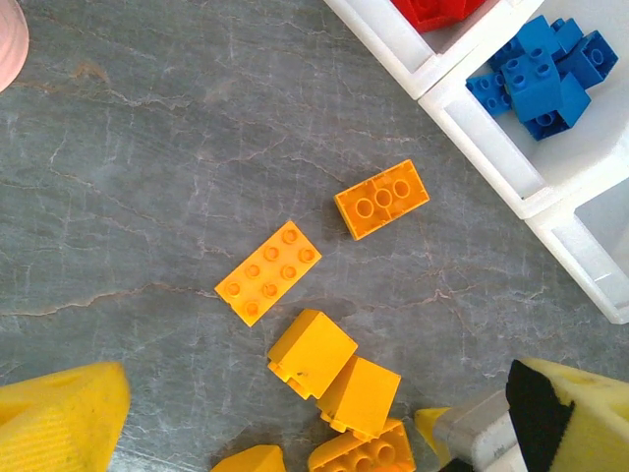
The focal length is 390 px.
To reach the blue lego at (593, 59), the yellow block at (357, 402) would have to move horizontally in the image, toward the right.
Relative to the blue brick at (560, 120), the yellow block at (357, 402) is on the left in the image.
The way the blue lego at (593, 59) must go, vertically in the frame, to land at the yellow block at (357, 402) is down.
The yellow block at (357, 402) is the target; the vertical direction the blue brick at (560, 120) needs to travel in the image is down.
